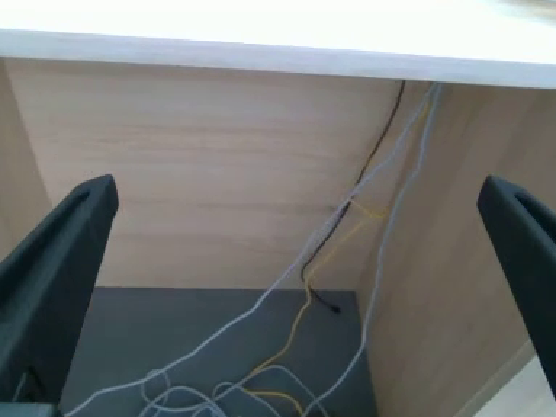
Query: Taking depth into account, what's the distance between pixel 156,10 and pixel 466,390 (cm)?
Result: 70.0 cm
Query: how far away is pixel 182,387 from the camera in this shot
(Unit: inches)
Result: 43.7 in
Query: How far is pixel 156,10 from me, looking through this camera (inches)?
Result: 11.6 in
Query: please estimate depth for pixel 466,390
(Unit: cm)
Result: 74.9 cm
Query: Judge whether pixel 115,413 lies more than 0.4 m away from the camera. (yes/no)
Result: yes
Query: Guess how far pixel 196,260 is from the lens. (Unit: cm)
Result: 120.4 cm
